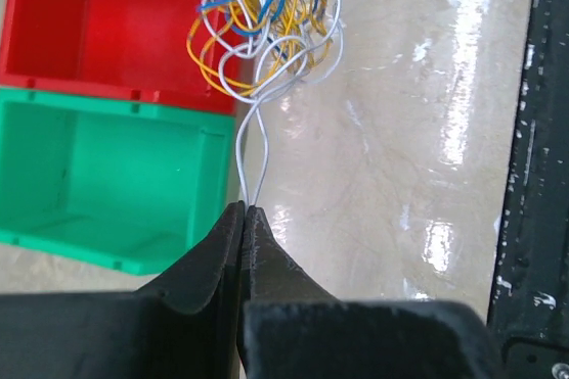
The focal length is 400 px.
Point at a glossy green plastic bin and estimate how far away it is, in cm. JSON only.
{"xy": [114, 184], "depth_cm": 36.7}
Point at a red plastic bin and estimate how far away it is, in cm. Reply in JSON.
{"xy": [102, 4], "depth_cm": 36.7}
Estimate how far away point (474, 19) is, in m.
0.299
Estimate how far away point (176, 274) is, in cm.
8.4
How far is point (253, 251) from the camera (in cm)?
9.8
